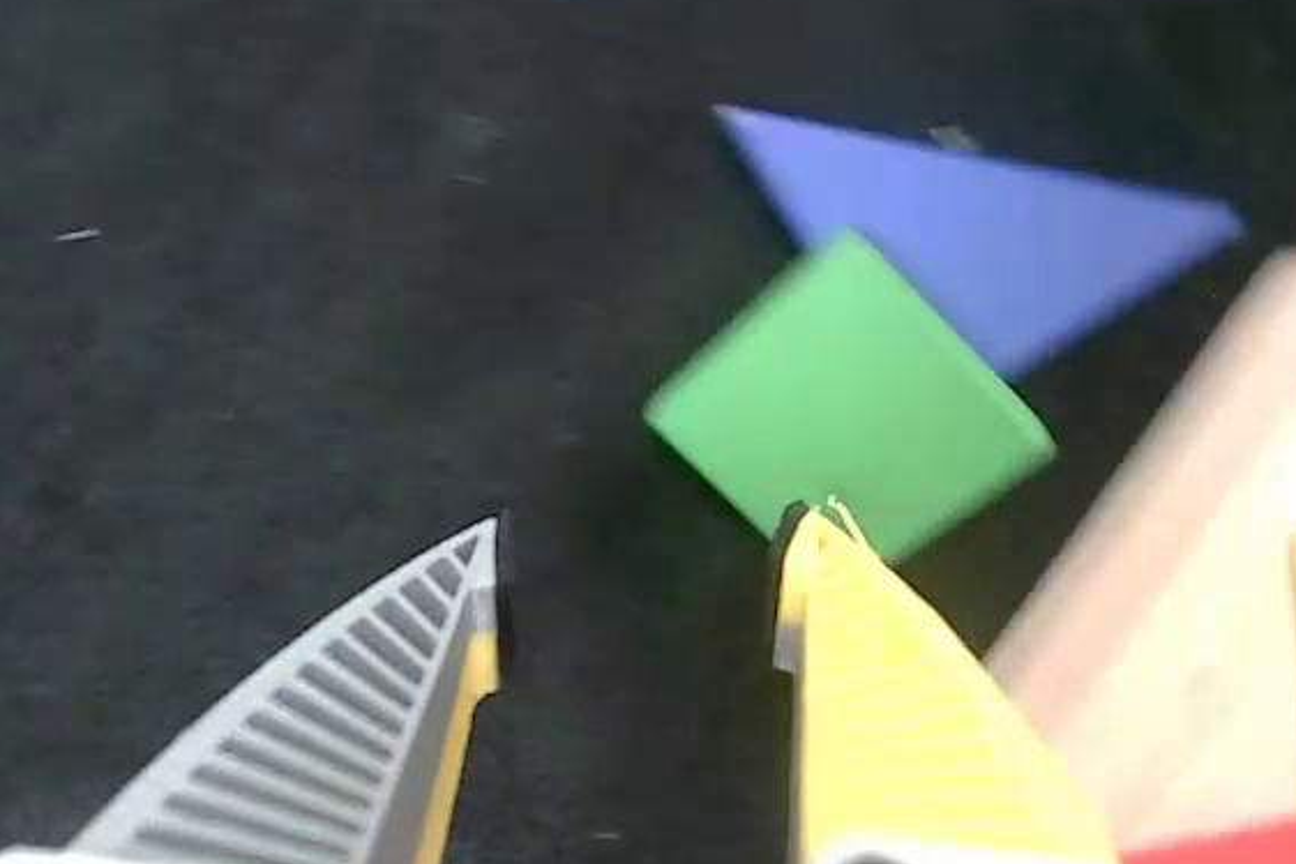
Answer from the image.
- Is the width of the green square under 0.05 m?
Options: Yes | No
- Yes
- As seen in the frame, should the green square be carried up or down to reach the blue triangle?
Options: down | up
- up
